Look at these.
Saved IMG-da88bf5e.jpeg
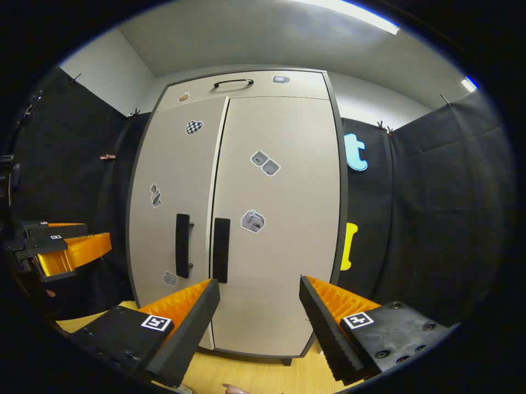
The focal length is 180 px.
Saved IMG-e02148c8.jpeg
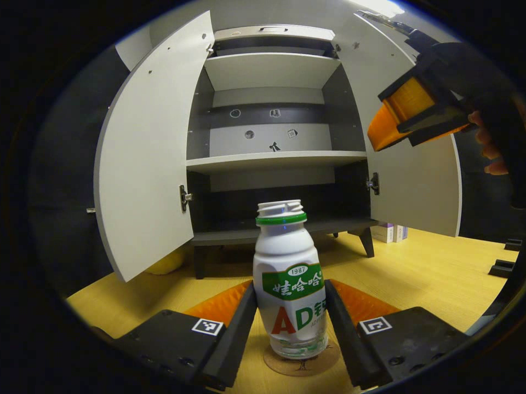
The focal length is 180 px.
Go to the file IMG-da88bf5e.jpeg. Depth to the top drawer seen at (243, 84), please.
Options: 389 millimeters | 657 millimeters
389 millimeters
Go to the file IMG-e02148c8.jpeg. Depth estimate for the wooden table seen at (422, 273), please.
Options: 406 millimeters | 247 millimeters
247 millimeters
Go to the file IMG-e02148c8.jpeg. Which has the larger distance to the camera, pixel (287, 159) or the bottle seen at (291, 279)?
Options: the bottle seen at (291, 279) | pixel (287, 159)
pixel (287, 159)
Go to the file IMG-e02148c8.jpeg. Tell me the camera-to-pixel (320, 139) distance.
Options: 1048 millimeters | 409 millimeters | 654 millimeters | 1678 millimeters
654 millimeters
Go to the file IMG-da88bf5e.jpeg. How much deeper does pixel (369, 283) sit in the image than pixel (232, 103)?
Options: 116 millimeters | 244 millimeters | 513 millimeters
513 millimeters
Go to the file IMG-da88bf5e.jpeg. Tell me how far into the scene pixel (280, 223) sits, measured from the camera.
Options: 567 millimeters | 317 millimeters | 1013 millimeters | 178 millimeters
317 millimeters
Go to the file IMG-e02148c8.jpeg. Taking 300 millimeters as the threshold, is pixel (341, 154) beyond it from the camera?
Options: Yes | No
Yes
